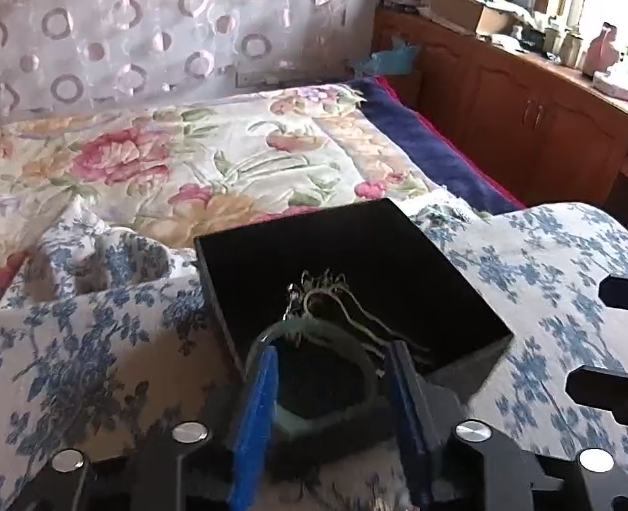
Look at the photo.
[INFO] depth to point (x=276, y=130): 110 cm.
[INFO] more remote of point (x=74, y=380) and point (x=521, y=231): Point (x=521, y=231).
[INFO] point (x=423, y=75) depth estimate: 177 cm.
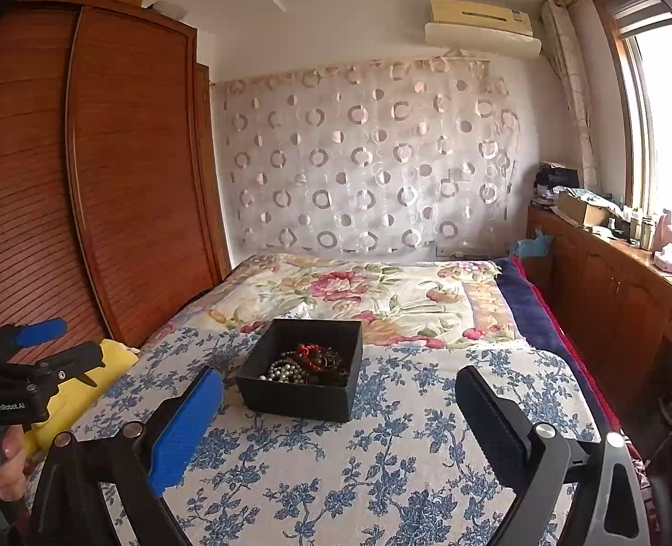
[INFO] depth to point (x=340, y=265): 150 cm.
[INFO] more remote of point (x=427, y=292) and point (x=230, y=163): Point (x=230, y=163).
[INFO] point (x=318, y=299) depth estimate: 120 cm.
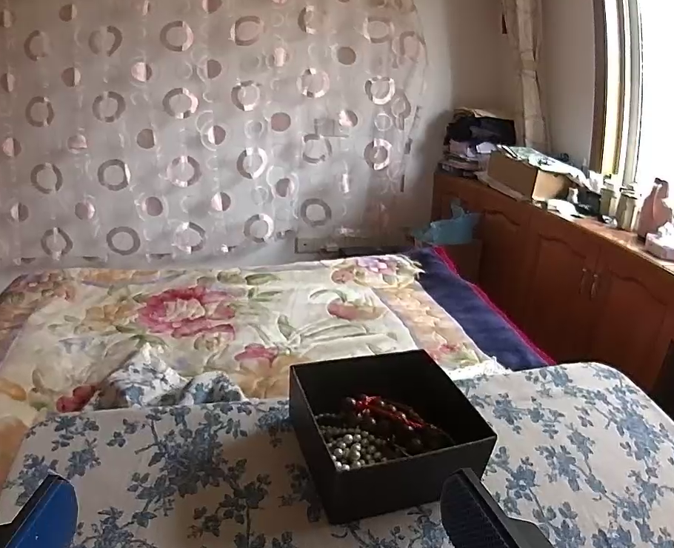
[INFO] depth to point (x=348, y=21): 196 cm.
[INFO] more remote of point (x=28, y=232) and point (x=373, y=301): Point (x=28, y=232).
[INFO] point (x=208, y=102) depth estimate: 191 cm.
